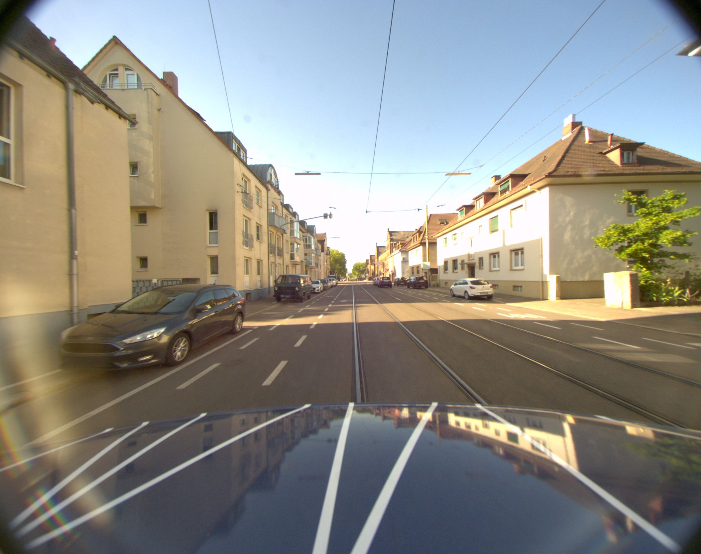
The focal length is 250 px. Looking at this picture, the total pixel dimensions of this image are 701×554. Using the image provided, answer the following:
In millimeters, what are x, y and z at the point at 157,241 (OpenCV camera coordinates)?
(-11568, -2298, 14642)

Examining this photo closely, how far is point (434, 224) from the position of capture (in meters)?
42.7

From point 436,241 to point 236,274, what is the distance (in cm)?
3275

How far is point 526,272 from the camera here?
52.3 feet

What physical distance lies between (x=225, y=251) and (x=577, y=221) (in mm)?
20480

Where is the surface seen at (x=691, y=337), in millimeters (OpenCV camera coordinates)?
(9423, 1612, 6830)

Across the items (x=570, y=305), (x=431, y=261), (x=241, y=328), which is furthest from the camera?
(x=431, y=261)

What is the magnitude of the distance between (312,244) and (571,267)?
3297 cm

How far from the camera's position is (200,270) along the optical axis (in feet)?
48.1

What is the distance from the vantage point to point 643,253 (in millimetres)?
9626

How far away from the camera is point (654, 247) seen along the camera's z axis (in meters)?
9.73

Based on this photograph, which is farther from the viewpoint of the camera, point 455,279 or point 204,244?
point 455,279

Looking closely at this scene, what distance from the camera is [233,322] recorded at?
7.14 meters

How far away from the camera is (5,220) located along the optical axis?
497 centimetres

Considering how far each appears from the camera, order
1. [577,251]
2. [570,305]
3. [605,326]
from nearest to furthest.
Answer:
1. [605,326]
2. [570,305]
3. [577,251]

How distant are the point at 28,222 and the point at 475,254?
2518cm

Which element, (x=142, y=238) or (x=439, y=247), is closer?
(x=142, y=238)

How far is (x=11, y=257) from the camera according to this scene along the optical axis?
16.6ft

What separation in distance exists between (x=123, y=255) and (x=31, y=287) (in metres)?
3.03

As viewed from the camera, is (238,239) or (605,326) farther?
(238,239)

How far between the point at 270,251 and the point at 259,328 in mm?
13142

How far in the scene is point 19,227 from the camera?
5186 mm

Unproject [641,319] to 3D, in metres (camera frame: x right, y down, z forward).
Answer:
(10.66, 1.44, 9.07)
